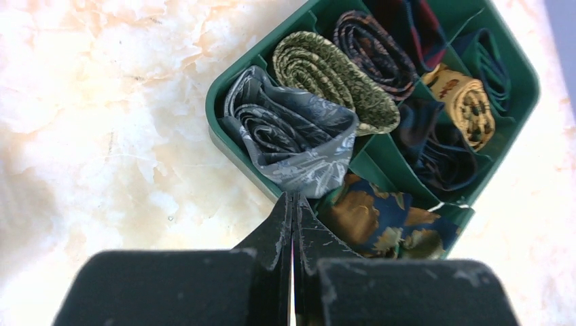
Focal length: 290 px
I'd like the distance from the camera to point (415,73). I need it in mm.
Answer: 269 mm
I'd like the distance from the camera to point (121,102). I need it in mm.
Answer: 246 mm
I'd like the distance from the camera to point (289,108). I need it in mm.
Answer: 227 mm
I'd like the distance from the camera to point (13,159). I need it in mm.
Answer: 217 mm
